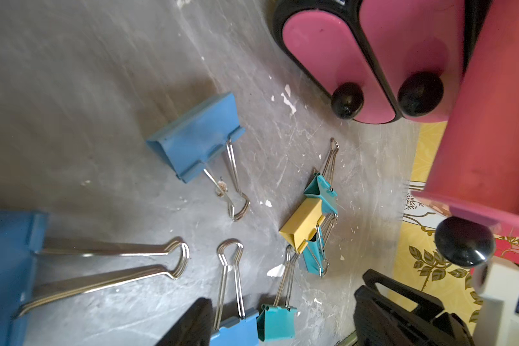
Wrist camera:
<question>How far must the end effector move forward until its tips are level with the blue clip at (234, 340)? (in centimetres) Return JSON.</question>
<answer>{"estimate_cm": 3.1}</answer>
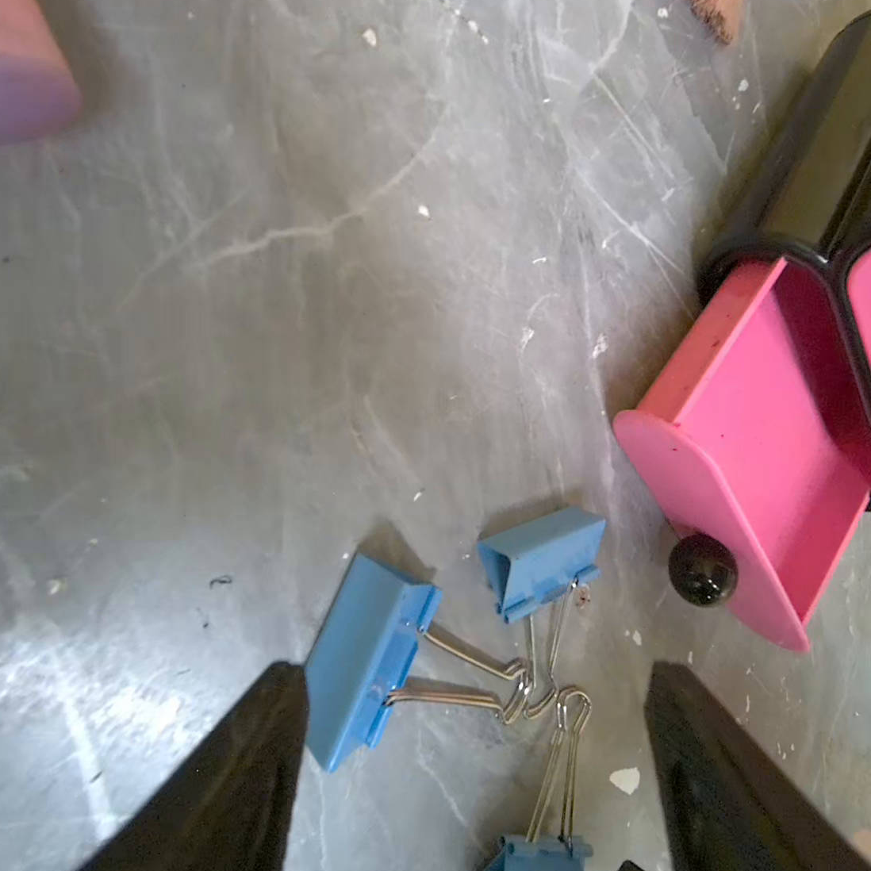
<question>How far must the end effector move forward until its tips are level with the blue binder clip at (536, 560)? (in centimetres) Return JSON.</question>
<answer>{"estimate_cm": 8.6}</answer>
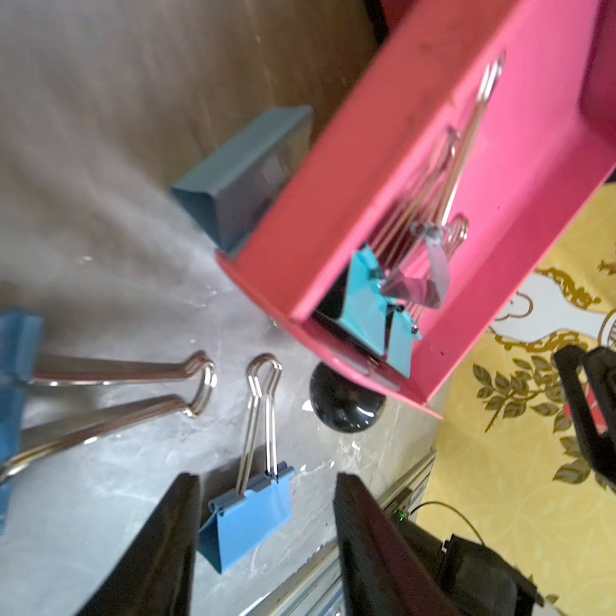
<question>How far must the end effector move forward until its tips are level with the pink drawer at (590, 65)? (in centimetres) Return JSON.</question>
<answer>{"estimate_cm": 13.6}</answer>
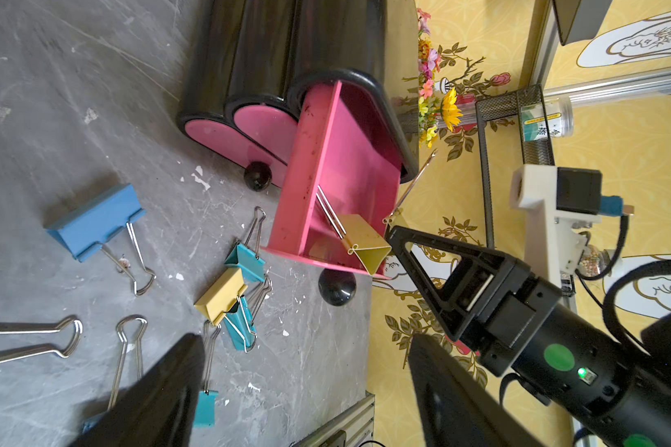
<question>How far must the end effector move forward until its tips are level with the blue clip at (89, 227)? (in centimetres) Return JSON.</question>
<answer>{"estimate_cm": 8.6}</answer>
